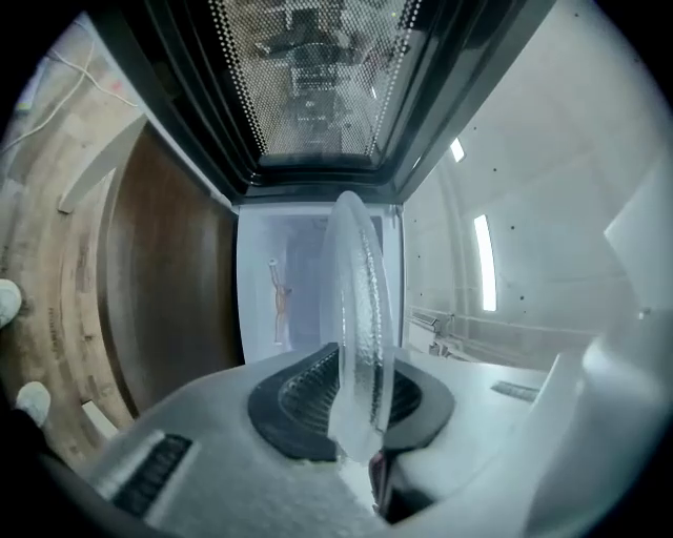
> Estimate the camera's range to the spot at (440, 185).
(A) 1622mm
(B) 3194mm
B
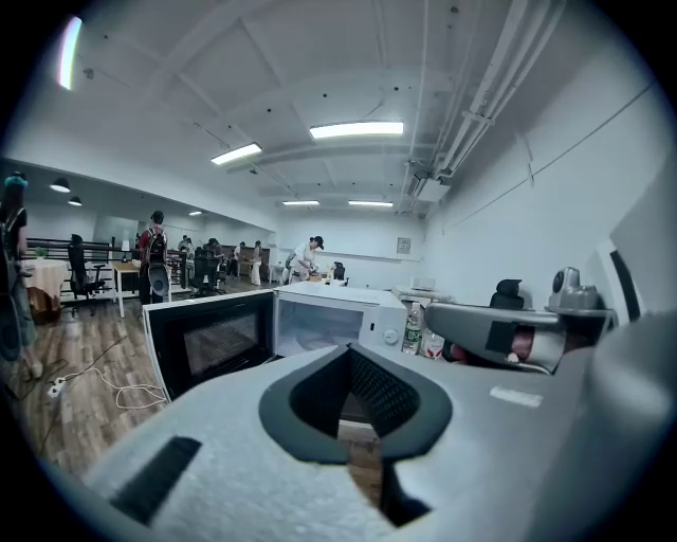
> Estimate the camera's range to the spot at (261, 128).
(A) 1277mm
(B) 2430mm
B
